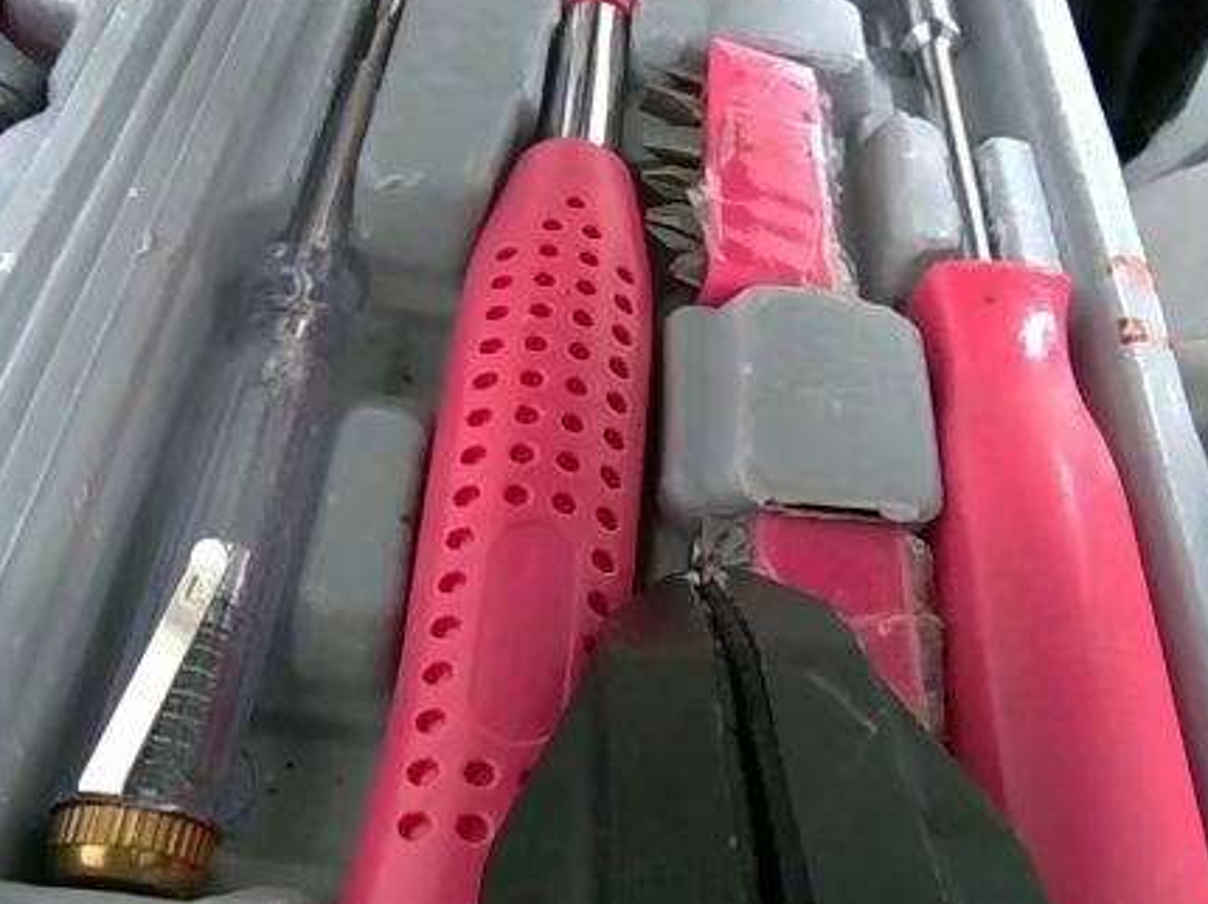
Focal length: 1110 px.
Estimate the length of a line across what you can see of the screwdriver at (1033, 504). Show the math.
Physical size: about 1.9 cm
Edge pixels: (932, 527), (1118, 485)
Apparent size = sqrt((1118 - 932)^2 + (527 - 485)^2) = 191 px
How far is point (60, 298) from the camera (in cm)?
9.5
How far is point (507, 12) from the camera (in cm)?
13.9
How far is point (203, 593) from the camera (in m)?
0.090
